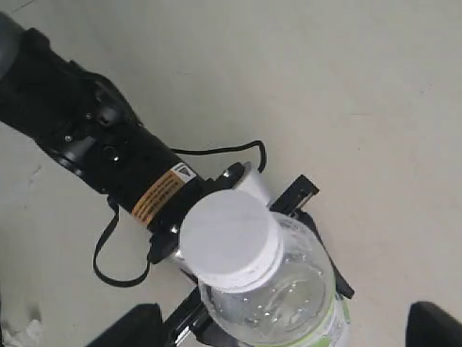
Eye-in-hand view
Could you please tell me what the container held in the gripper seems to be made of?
Clear plastic

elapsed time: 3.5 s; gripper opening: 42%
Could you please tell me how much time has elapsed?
3.5 s

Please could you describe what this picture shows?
A black robot arm with an orange label is seen from above, with its gripper at a clear, white-capped bottle over a plain, light-coloured surface.

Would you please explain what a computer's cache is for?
A cache keeps frequently used data close at hand so that the computer can reach it more quickly.

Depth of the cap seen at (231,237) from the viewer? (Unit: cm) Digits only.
18.2

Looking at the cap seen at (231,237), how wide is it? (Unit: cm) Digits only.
4.2

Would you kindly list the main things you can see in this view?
There is a black robot arm with a gripper and cables, a bottle with a white lid, and a pale surface behind them.

